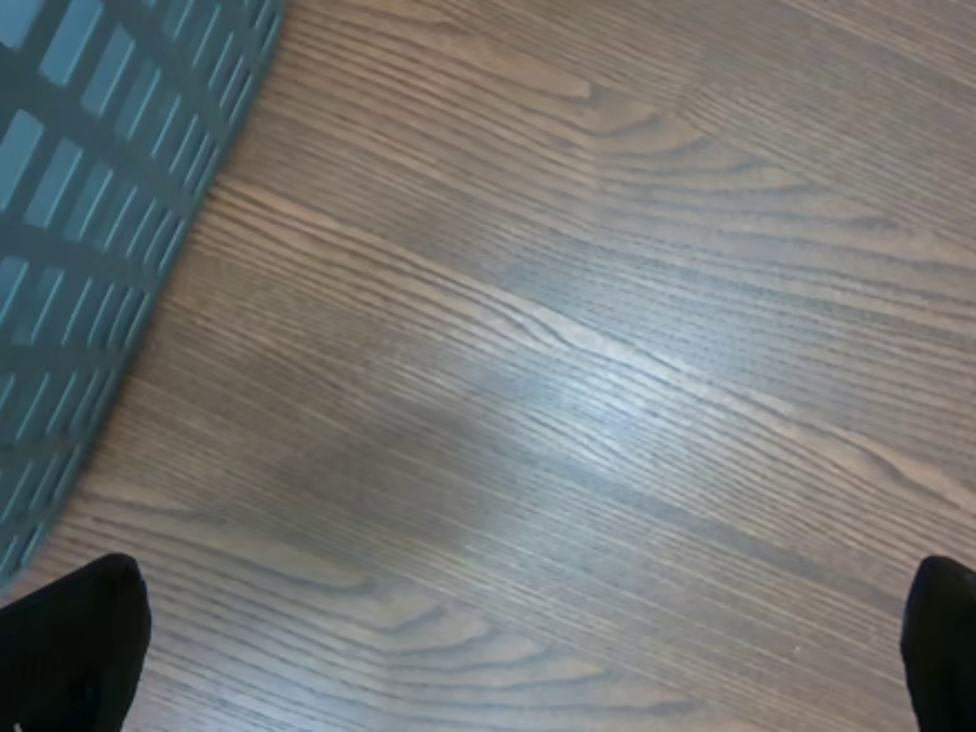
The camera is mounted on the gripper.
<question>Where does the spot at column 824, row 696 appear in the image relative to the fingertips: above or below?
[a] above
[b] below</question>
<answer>b</answer>
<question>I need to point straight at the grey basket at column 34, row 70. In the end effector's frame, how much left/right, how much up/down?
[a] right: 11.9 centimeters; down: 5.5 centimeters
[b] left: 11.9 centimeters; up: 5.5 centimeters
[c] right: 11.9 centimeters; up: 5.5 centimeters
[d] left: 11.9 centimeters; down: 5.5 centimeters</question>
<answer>b</answer>
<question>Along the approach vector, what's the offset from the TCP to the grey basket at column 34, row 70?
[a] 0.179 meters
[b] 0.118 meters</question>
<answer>b</answer>
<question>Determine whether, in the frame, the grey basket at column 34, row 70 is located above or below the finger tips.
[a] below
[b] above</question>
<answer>b</answer>
